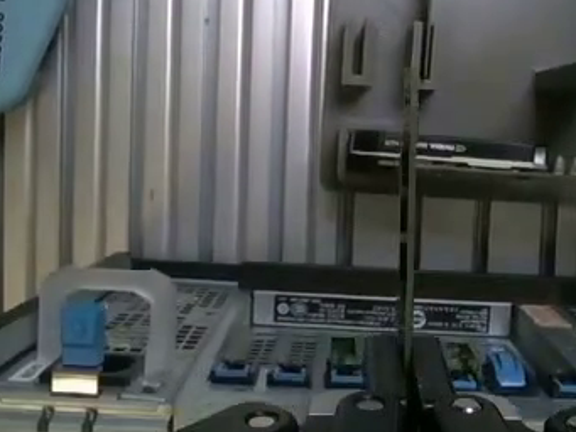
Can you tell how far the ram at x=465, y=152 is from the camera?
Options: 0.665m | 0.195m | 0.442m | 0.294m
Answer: 0.294m
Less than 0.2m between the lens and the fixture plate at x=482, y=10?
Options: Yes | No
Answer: No
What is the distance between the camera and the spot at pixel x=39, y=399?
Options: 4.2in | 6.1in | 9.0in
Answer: 9.0in
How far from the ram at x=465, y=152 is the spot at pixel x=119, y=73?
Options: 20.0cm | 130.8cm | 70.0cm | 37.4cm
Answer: 20.0cm
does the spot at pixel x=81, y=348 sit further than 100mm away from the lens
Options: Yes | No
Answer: Yes
